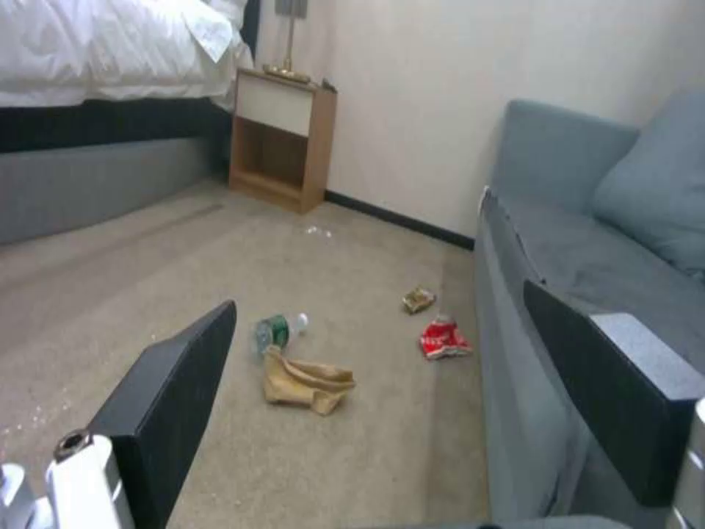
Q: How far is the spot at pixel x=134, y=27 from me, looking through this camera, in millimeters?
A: 1118
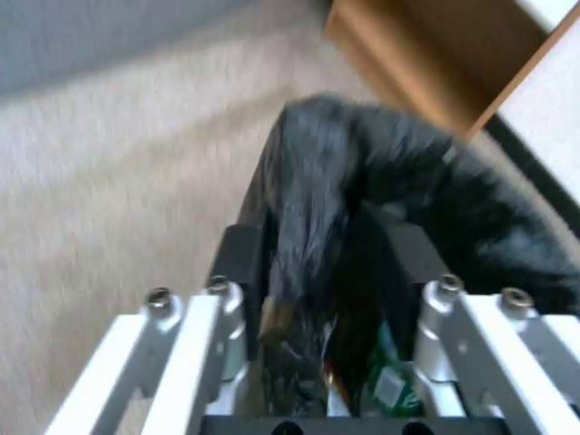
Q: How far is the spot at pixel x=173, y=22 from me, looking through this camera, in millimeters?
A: 524
